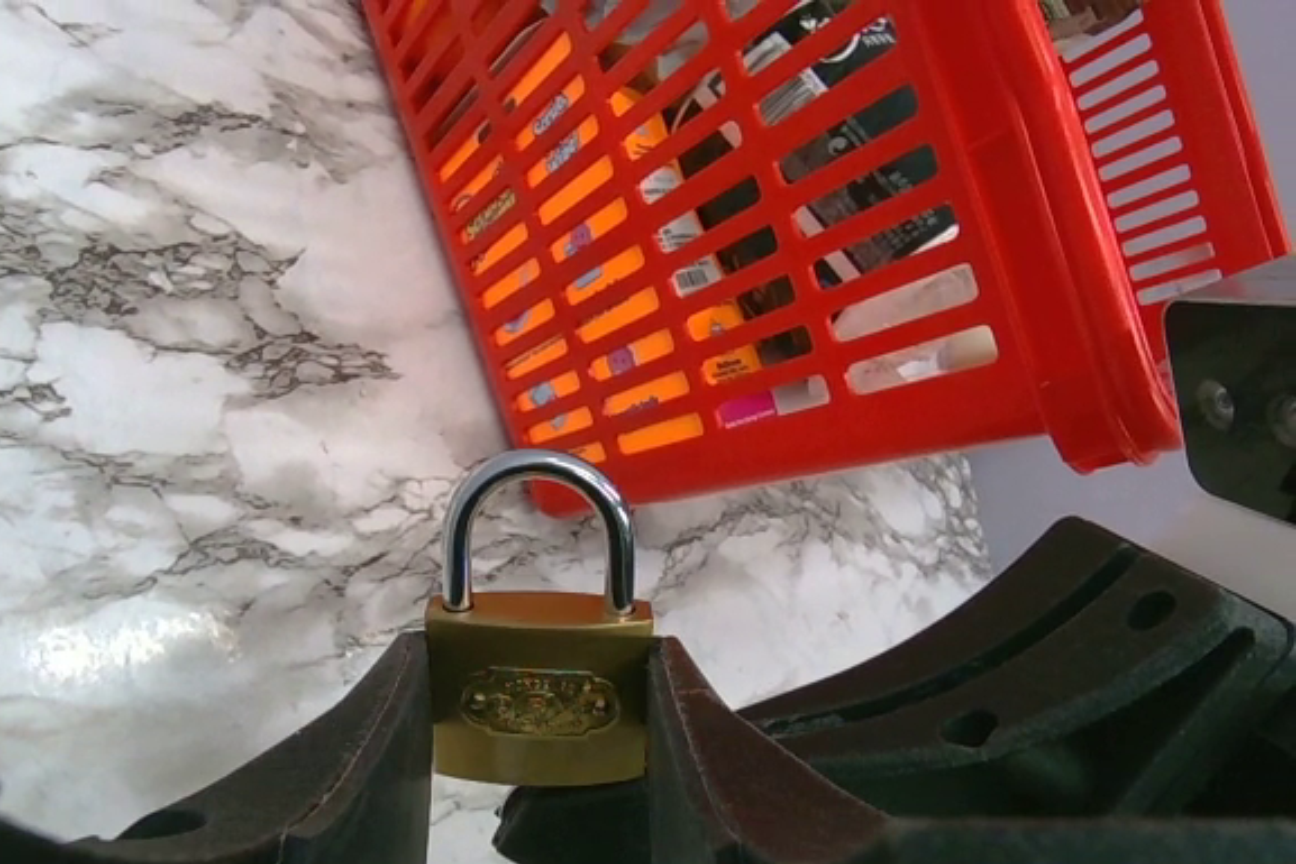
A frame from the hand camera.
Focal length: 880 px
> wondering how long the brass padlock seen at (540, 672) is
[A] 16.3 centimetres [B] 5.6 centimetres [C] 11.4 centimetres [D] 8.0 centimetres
[B] 5.6 centimetres
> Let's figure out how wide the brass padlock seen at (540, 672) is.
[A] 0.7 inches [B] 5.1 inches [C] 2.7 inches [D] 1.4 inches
[D] 1.4 inches
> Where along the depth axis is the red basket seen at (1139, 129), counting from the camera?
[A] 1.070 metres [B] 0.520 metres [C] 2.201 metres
[B] 0.520 metres
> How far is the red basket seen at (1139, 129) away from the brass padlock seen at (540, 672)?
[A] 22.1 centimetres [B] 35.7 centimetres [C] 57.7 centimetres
[C] 57.7 centimetres
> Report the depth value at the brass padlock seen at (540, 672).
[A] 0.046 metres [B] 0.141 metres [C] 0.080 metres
[B] 0.141 metres
